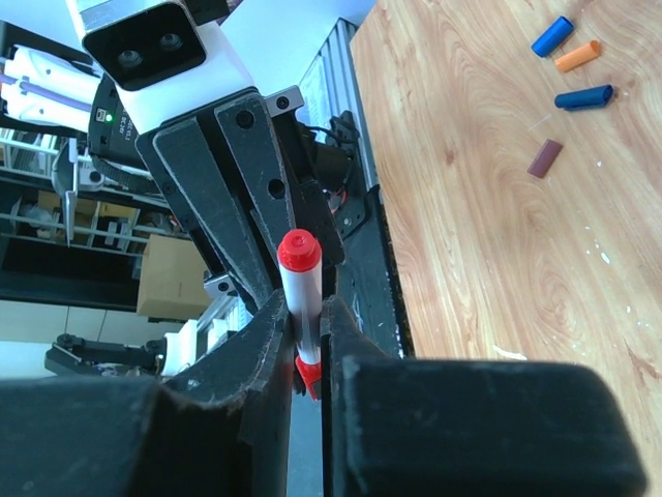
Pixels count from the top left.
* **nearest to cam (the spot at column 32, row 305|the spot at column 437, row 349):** the spot at column 437, row 349
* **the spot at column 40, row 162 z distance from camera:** 423.4 cm
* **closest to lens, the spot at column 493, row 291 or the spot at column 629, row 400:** the spot at column 629, row 400
